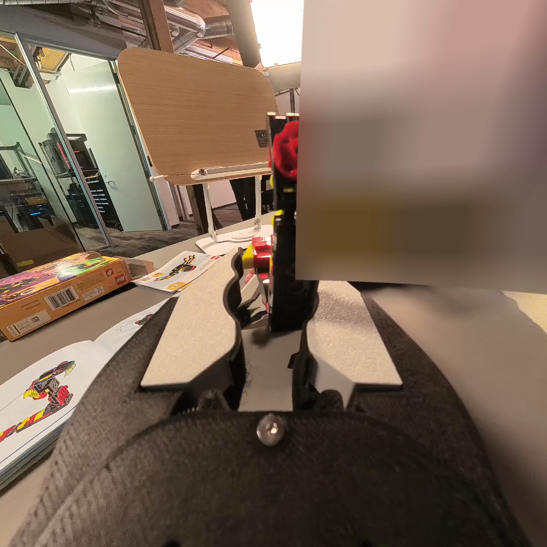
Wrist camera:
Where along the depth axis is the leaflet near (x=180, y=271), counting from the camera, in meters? 0.424 meters
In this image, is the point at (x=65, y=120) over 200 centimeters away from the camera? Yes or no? yes
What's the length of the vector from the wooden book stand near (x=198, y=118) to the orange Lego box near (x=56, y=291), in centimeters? 39.6 centimeters
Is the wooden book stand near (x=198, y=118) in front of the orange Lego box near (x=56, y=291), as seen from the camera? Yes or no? no
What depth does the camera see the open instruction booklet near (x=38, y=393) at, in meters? 0.192 meters
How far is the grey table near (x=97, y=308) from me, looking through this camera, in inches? 13.3 inches
